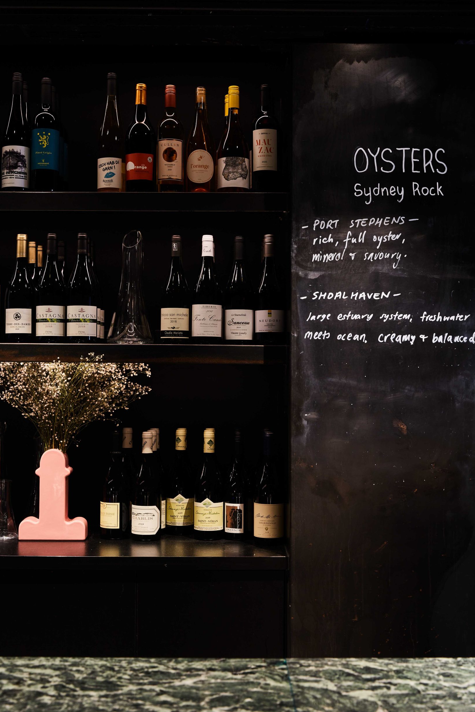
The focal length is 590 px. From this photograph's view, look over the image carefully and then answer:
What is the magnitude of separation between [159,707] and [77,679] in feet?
0.35

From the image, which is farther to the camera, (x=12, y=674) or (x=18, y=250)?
(x=18, y=250)

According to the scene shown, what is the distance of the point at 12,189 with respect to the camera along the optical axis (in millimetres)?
1782

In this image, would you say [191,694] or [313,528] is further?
[313,528]

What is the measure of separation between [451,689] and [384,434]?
3.54ft

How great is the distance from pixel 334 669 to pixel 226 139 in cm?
167

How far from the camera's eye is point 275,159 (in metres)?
1.79

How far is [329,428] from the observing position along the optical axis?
1.64m

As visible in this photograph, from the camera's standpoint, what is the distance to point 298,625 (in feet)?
5.29

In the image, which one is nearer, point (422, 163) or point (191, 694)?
point (191, 694)

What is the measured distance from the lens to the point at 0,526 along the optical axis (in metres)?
1.78

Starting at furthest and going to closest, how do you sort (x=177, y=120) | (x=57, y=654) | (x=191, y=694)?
(x=177, y=120)
(x=57, y=654)
(x=191, y=694)

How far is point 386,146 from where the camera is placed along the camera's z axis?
1.68m

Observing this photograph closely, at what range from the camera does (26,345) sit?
67.4 inches

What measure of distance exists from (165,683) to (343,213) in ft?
4.44

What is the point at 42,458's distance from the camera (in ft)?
5.77

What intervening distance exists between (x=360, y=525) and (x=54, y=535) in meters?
0.88

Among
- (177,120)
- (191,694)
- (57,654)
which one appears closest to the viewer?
(191,694)

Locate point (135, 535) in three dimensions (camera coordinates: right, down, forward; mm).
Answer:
(-302, 529, 1748)

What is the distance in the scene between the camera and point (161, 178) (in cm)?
179

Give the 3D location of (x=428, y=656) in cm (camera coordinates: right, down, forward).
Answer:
(52, 82, 162)

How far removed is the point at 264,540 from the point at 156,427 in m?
0.52

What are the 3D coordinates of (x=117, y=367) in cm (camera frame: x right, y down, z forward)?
(-38, 4, 186)
